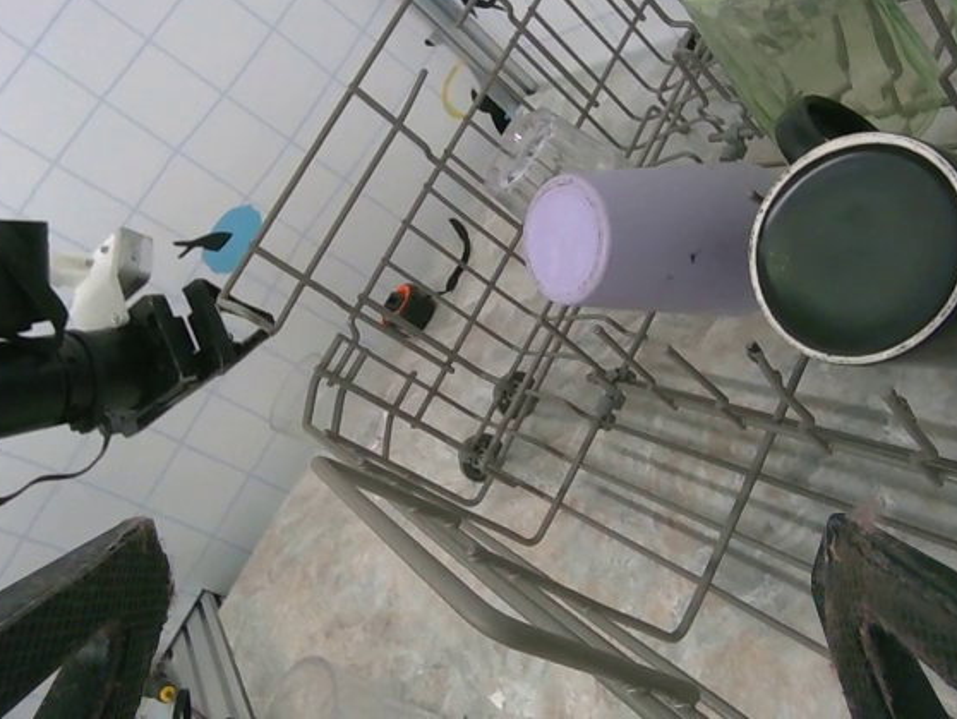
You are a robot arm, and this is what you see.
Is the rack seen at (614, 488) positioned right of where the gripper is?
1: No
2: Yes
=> 2: Yes
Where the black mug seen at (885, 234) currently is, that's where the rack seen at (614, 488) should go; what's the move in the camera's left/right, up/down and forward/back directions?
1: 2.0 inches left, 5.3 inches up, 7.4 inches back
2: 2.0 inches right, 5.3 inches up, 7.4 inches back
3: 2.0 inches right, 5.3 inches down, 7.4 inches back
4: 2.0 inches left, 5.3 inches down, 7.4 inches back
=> 2: 2.0 inches right, 5.3 inches up, 7.4 inches back
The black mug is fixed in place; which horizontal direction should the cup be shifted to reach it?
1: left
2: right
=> 2: right
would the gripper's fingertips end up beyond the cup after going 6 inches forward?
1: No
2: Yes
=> 1: No
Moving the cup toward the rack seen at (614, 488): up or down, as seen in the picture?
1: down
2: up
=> 1: down
